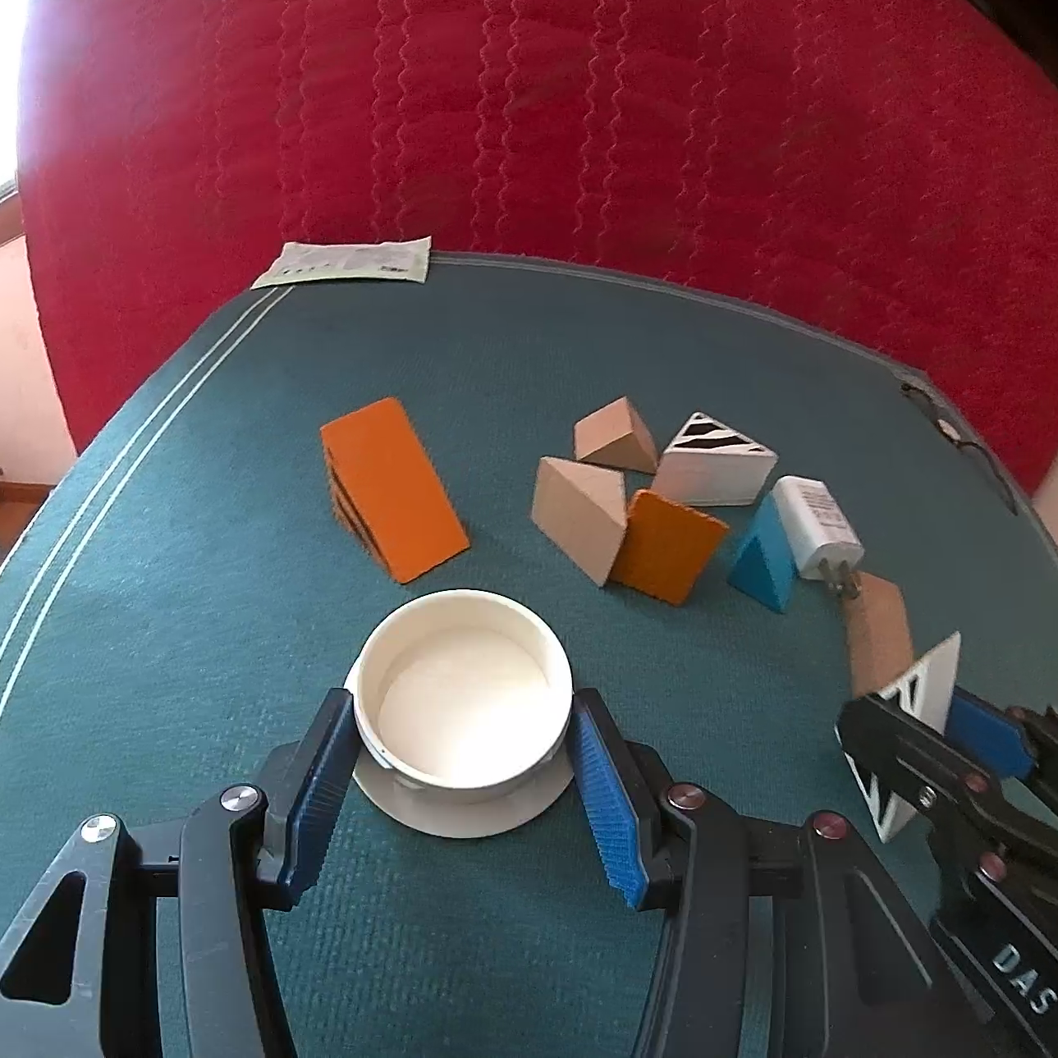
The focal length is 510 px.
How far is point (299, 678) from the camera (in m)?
0.142
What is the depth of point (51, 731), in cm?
11.7
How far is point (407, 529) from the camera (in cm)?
16.7
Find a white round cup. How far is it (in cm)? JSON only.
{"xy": [463, 689], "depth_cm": 12.2}
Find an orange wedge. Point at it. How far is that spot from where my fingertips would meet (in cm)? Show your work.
Where the fingertips would meet: at (467, 699), depth: about 13.1 cm
Orange wedge: at (395, 488), depth: about 16.4 cm
Ahead = object depth - fingertip depth = 16.4 - 13.1 = 3.3 cm
Right of the fingertips: about -2.4 cm
Down from the fingertips: about -6.1 cm
Distance = sqrt(ahead^2 + right^2 + down^2) = sqrt(3.3^2 + (-2.4)^2 + (-6.1)^2) = 7.3 cm
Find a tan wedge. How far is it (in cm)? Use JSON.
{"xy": [578, 518], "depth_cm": 16.4}
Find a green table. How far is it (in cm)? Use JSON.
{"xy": [152, 648], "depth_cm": 14.3}
